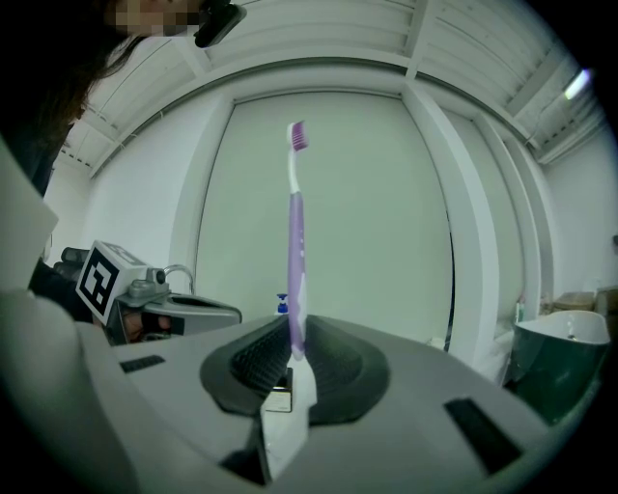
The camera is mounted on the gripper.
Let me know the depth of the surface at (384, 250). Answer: around 26.3 inches
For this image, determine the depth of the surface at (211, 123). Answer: around 29.2 inches
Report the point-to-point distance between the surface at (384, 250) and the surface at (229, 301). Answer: around 32.5 inches
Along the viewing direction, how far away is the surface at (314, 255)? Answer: around 26.9 inches
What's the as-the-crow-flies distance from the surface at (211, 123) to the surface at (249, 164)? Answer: around 19.5 inches
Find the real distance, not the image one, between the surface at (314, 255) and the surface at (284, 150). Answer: around 25.5 inches
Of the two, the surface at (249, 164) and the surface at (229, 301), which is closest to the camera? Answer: the surface at (229, 301)
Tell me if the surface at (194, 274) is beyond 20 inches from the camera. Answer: yes
